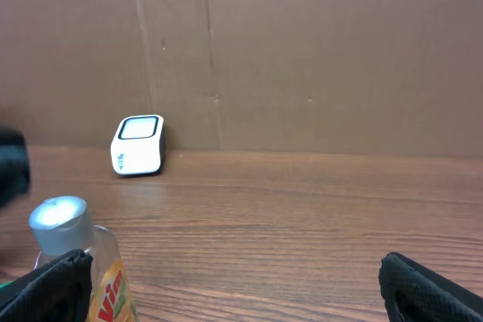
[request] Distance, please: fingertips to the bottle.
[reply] Looks like 12.5 cm.
